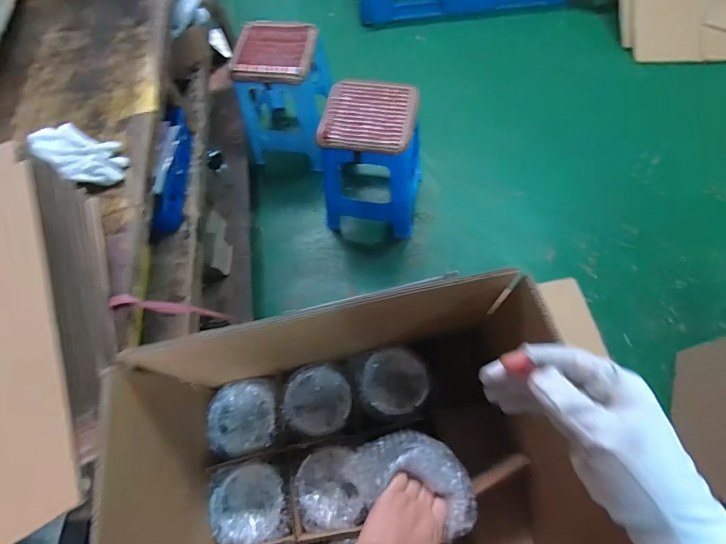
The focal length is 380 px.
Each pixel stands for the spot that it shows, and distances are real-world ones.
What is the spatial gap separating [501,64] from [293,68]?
1026mm

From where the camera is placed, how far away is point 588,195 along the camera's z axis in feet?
4.89

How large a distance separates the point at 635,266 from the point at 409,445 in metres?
1.31

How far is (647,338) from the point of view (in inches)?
48.25

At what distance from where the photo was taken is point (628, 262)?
1.36 m

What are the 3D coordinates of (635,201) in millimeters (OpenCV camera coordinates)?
(1071, -276, 1475)

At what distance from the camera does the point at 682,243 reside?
1.38 m

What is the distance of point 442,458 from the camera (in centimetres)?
45.8

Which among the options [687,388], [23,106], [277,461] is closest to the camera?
[277,461]

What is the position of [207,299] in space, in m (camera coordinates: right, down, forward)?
(-0.493, 0.086, 1.191)

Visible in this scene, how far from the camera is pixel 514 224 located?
64.06 inches

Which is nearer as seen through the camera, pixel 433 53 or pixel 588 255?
pixel 588 255

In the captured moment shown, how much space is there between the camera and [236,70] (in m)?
1.30

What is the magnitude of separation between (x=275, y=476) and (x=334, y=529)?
0.10 m

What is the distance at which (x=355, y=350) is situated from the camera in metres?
0.57

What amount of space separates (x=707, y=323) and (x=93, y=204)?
1.76m

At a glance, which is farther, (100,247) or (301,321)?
(100,247)

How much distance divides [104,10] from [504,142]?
1.53 meters

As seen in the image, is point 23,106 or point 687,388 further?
point 687,388

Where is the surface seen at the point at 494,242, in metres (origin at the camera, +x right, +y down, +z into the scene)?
(0.589, -0.132, 1.691)

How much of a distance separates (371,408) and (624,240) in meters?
1.33

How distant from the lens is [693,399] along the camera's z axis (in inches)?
39.57

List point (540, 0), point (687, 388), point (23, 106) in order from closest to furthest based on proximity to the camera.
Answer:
point (23, 106)
point (687, 388)
point (540, 0)
